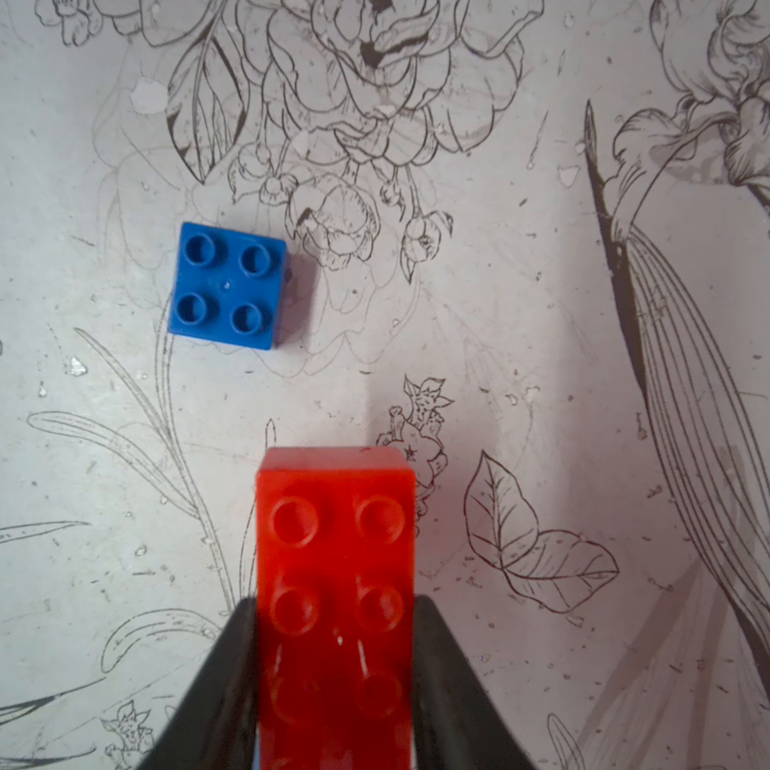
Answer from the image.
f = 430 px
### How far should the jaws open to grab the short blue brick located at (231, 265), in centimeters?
3.1 centimeters

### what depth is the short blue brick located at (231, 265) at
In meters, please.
0.129 meters

